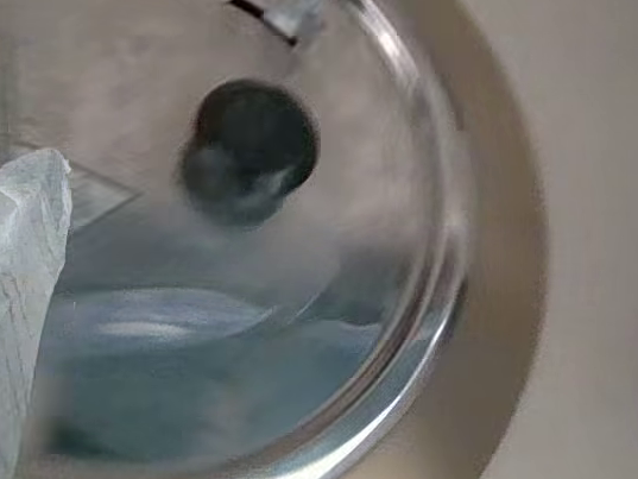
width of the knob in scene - 41mm.
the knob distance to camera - 256mm.
